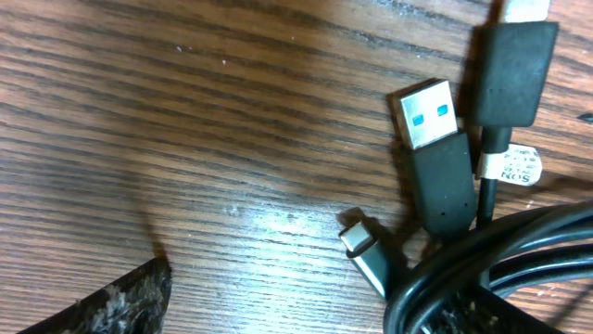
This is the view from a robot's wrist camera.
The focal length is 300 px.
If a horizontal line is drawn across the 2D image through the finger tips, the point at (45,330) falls below it.
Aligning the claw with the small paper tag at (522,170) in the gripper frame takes 6 cm to the right and 4 cm up.
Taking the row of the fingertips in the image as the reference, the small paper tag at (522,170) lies above it.
